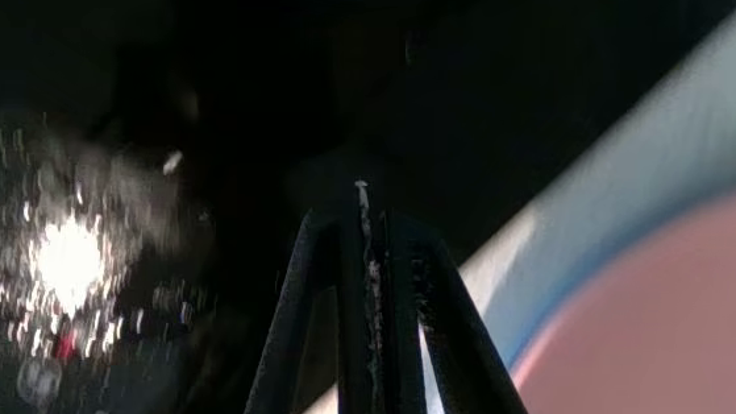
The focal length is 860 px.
Estimate the distance from the camera to the surface at (217, 326). Use m. Digits only.
0.260

Estimate how far from the lens the surface at (382, 28) is. Use m. Digits only.
0.244

quick q: the surface at (470, 32) under 0.11 metres from the cam? Reply YES or NO.
NO

Quick one: depth of the surface at (607, 83)? Use m. Digits only.
0.262

